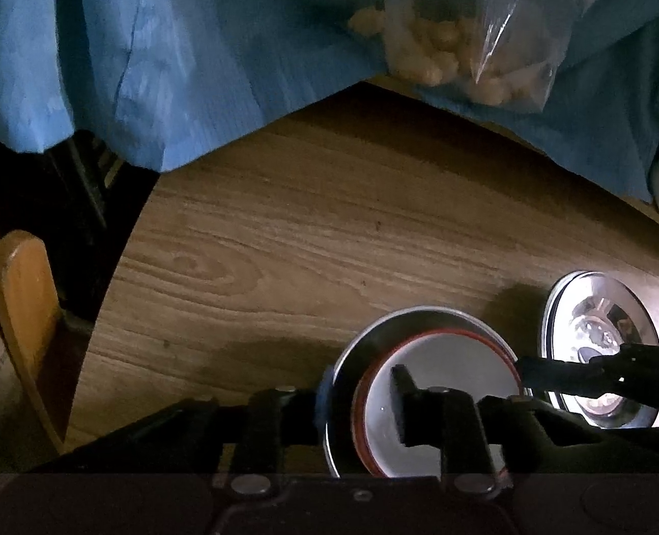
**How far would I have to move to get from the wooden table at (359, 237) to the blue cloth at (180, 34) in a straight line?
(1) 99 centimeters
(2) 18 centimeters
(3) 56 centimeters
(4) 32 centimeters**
2

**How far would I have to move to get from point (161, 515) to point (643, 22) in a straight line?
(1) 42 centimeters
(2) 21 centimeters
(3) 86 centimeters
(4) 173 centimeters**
1

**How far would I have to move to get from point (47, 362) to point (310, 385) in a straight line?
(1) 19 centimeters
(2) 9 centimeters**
1

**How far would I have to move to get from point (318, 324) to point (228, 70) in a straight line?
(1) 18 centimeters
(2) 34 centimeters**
1

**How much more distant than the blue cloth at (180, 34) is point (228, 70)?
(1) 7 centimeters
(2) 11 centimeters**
1

